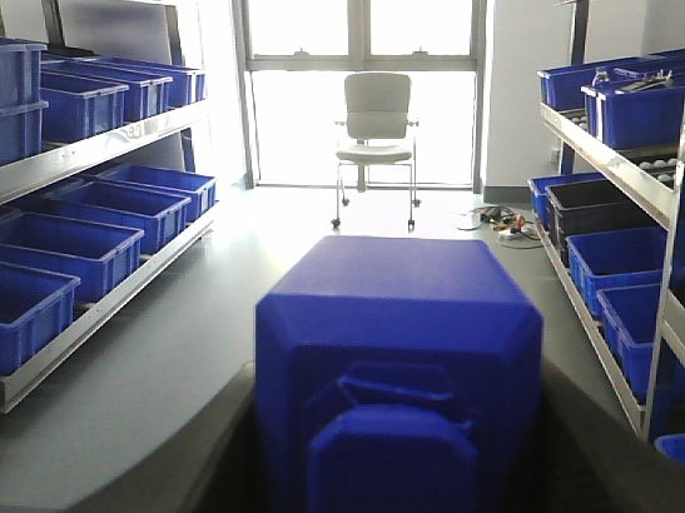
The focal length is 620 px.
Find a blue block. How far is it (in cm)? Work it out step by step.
Location: (418, 329)
Edge pixels: (255, 400), (537, 404)
Span in the image = sqrt((537 - 255)^2 + (404 - 400)^2) = 282 px
True span ≈ 4.4 cm
Depth = focal length * true span / span in the image = 620 * 4.4 / 282 = 9.7 cm
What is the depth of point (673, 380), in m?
1.362
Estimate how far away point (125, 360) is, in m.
2.189
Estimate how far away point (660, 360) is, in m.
1.342
